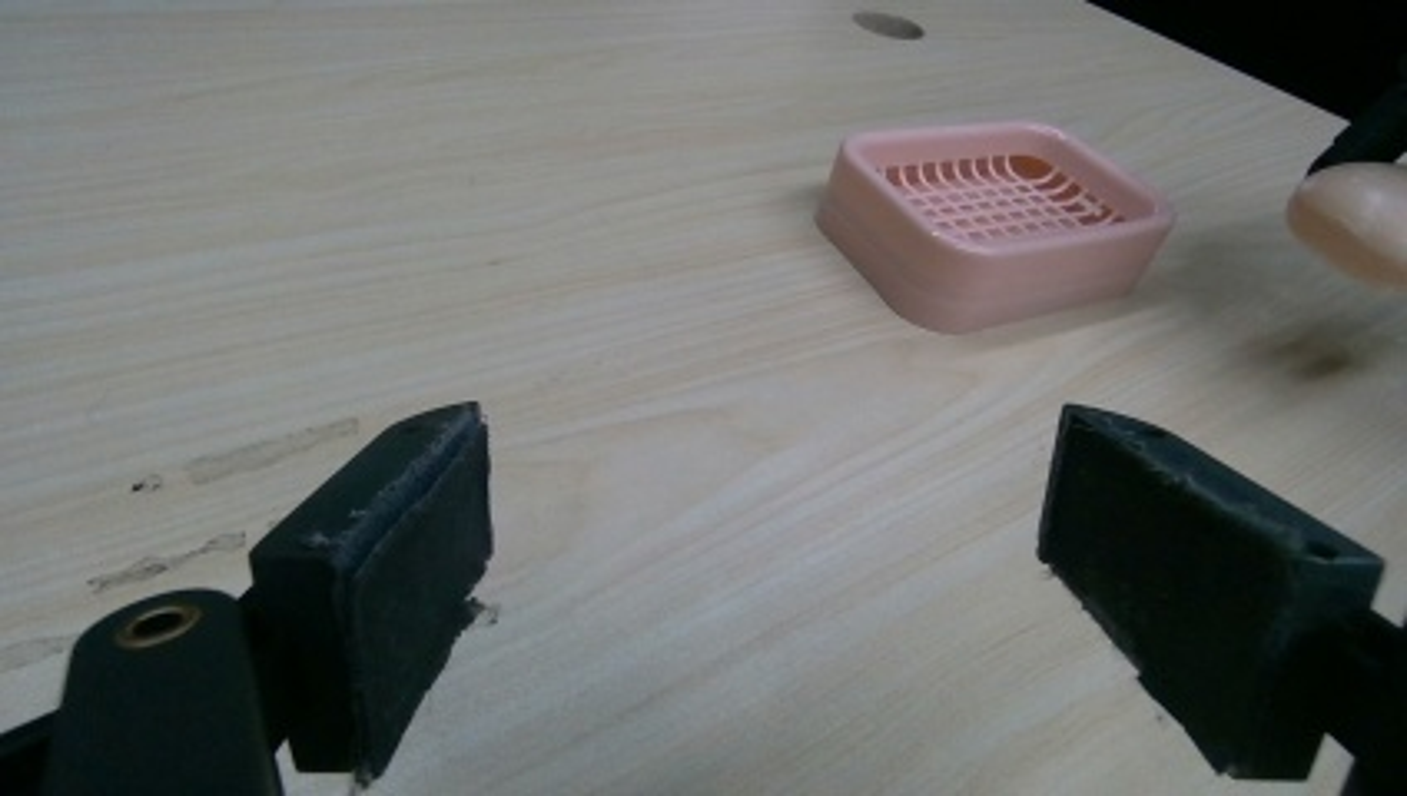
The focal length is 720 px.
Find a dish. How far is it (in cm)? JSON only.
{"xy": [993, 217], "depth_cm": 29.0}
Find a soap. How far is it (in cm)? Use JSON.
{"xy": [1358, 220], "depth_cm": 21.9}
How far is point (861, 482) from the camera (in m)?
0.20
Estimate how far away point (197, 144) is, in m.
0.27
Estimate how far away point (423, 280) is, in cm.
23.7
